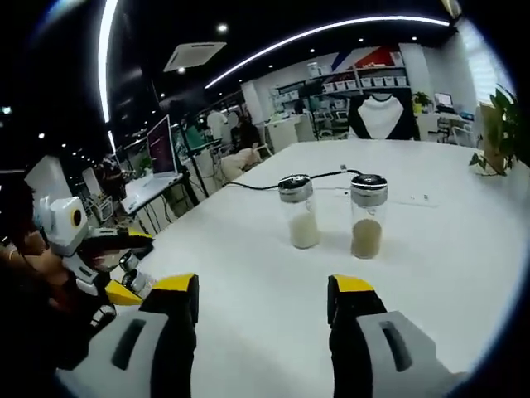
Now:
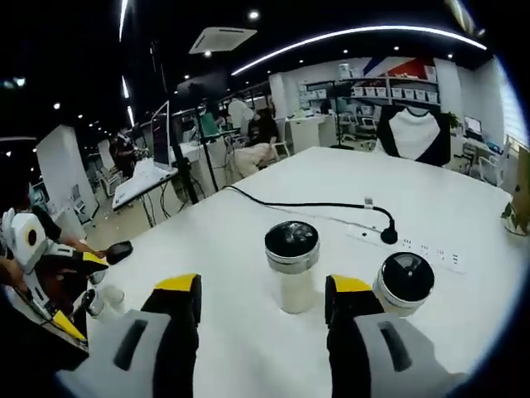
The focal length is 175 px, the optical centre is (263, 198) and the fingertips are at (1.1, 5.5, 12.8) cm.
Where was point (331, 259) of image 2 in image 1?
[324, 216]
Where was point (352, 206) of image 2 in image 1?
[331, 173]
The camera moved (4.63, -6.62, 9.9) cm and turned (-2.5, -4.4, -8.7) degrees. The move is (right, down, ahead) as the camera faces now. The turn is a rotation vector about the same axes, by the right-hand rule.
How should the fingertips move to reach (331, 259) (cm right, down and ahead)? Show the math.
In image 1: (324, 216)
Lens distortion: too large to triangulate
Depth by eye ~ 27.2 cm
Right of the camera ~ 11.8 cm
Down from the camera ~ 10.5 cm
From the fingertips = (right, down, depth) - fingertips = (11.8, 10.5, 27.2) - (1.1, 5.5, 12.8) = (10.7, 5.0, 14.4) cm
Between the fingers? no
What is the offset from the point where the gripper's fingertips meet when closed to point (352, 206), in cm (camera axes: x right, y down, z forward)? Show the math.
In image 1: (331, 173)
Lens distortion: small
Corrected for the turn = (331, 173) rotated by (2.5, 4.4, 8.7) degrees = (351, 176)
Disparity in y = 176 - 206 = -30 px
Pixels from centre = 176 - 198 = -22 px
Depth = (focal length * move down - pixels from centre * move ahead) / disparity = (175 * (-6.62) - (-22) * 9.9) / (-30) = (-1158.5 - (-217.8)) / (-30) = -940.7 / (-30) = 31.4 cm
Right of the camera ~ 17.7 cm
Down from the camera ~ 1.5 cm
From the fingertips = (right, down, depth) - fingertips = (17.7, 1.5, 31.4) - (1.1, 5.5, 12.8) = (16.6, -4.0, 18.6) cm
Between the fingers? no
